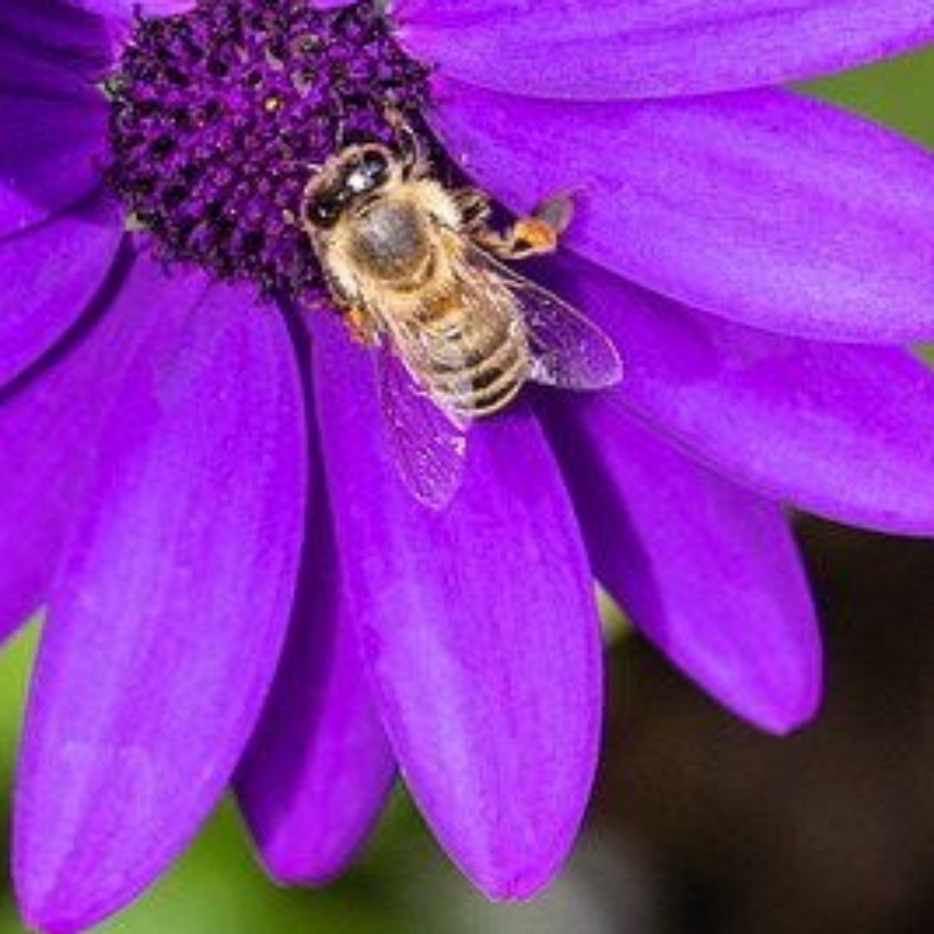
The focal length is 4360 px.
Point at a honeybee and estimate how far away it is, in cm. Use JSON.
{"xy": [442, 302], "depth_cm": 19.4}
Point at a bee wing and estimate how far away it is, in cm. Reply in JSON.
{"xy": [418, 428], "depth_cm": 19.5}
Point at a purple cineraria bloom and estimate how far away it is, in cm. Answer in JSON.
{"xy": [225, 344], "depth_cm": 20.0}
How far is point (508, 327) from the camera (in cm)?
19.3
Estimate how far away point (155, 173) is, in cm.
19.7
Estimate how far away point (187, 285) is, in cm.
20.1
